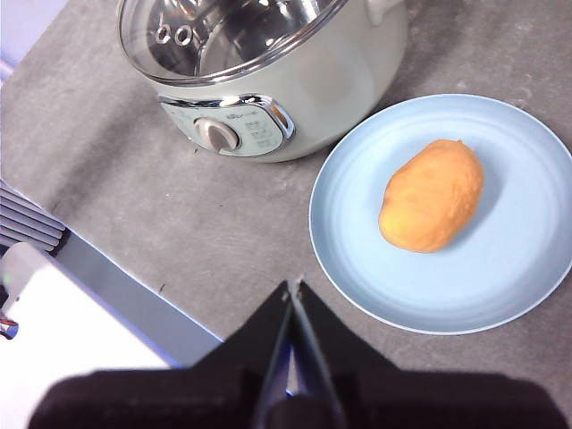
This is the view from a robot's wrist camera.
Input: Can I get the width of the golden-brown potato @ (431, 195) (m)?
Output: Around 0.06 m.
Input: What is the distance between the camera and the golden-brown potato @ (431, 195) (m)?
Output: Around 0.28 m.
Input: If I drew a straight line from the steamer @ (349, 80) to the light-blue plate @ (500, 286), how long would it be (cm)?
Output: Around 19 cm.
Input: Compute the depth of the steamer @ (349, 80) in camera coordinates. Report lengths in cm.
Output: Around 33 cm.
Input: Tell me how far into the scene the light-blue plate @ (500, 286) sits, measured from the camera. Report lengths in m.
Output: Around 0.29 m.
